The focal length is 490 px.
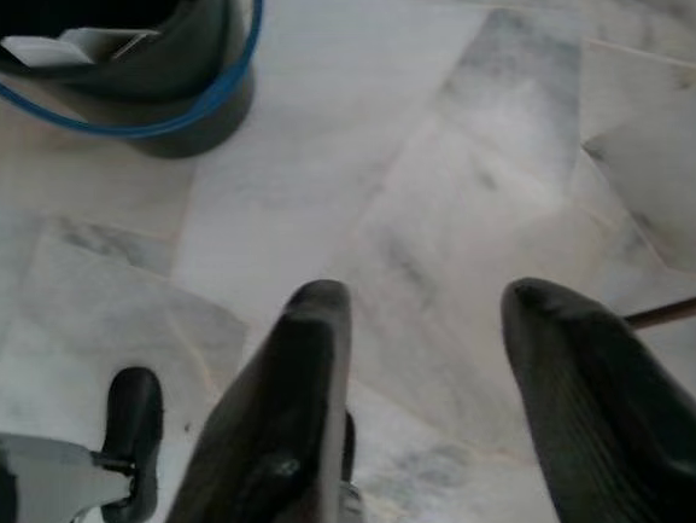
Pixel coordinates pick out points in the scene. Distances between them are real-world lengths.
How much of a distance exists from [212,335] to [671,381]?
0.618m

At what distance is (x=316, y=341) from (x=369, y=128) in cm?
62.5

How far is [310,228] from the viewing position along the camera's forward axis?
648 millimetres

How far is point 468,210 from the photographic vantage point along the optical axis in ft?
2.130

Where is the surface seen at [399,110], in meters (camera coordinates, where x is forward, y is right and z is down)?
(0.665, 0.071, -0.206)

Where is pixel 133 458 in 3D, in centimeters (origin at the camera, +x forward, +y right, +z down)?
(56.7, -24.9, 22.8)

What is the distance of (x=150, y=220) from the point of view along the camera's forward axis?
2.145ft

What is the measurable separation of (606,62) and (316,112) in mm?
410

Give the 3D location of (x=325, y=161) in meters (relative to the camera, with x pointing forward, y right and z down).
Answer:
(0.658, -0.031, -0.134)

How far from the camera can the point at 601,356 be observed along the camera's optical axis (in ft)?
0.210

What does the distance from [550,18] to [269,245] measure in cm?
50.5

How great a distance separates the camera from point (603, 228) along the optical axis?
0.644 metres

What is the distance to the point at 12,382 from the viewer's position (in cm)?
63.5

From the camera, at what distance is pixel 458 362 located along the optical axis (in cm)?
62.5

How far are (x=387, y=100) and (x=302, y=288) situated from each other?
62.1cm

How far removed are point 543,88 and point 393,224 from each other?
28.3 centimetres

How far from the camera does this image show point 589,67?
66.8cm

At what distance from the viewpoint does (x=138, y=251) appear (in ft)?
2.132
